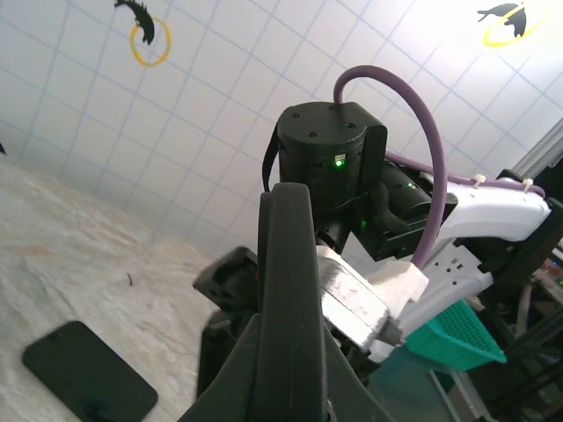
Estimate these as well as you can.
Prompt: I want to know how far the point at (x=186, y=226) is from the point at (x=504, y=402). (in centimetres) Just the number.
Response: 293

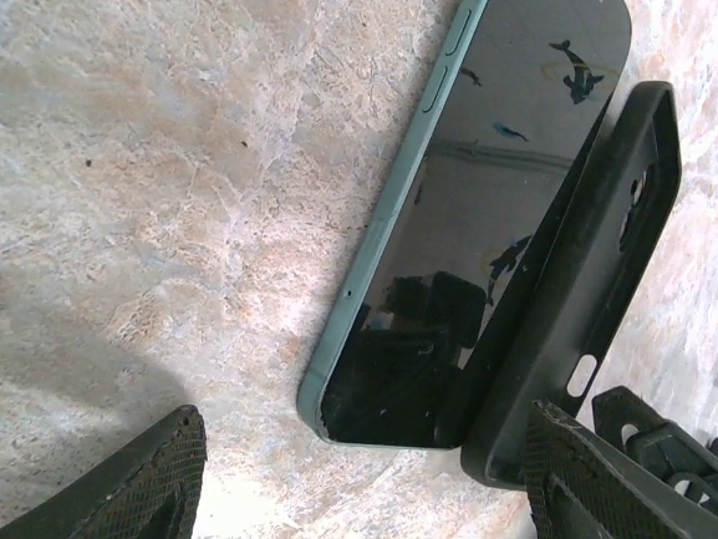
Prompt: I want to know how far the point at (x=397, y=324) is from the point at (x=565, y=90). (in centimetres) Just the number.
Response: 8

